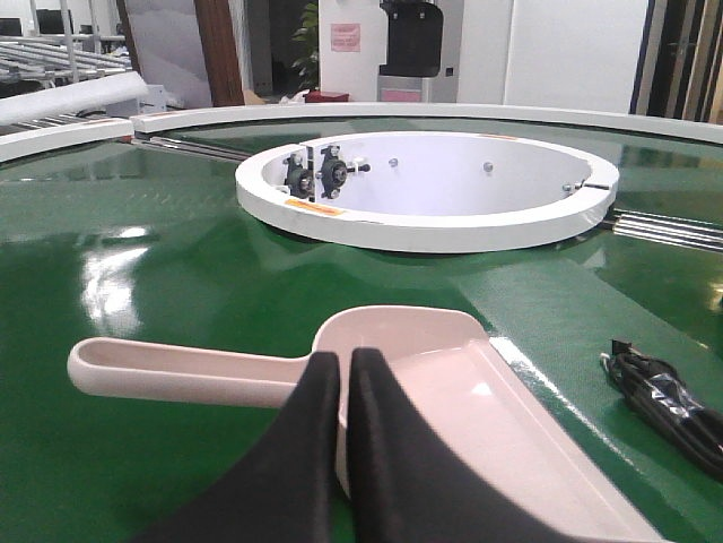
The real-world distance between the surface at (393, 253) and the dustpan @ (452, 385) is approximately 261 mm.
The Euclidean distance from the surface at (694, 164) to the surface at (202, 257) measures 975 mm.
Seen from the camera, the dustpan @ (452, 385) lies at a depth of 401 mm.
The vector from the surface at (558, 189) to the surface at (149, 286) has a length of 725 mm.
